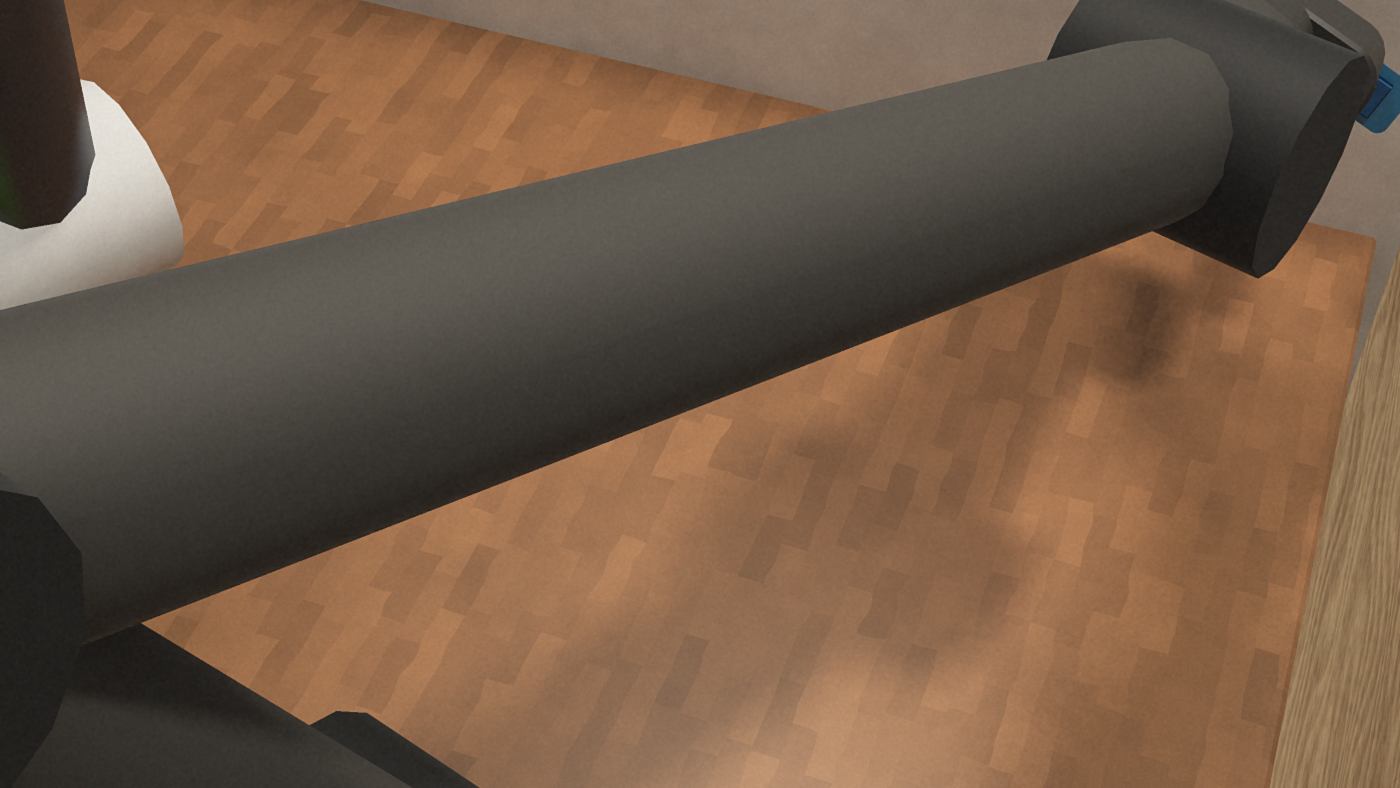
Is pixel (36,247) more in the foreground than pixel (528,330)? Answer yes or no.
No.
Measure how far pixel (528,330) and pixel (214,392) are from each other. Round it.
About 0.07 m apart.
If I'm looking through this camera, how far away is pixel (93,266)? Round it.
About 0.71 m from the camera.
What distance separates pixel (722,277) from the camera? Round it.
Depth: 0.41 m.
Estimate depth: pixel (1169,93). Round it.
The camera is 0.56 m from pixel (1169,93).
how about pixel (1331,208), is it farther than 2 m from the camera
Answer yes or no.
No.
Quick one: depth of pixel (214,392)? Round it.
The camera is 0.32 m from pixel (214,392).
